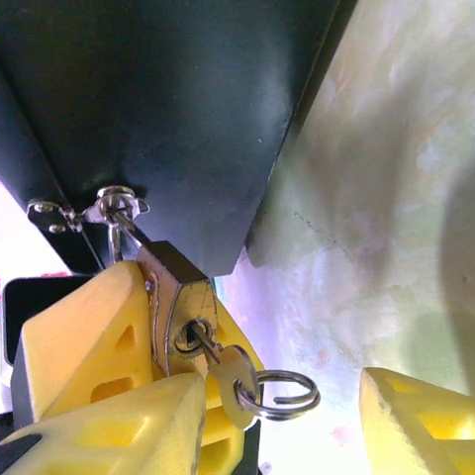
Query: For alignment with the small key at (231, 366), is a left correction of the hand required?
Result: yep
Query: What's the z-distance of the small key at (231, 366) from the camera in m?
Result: 0.087 meters
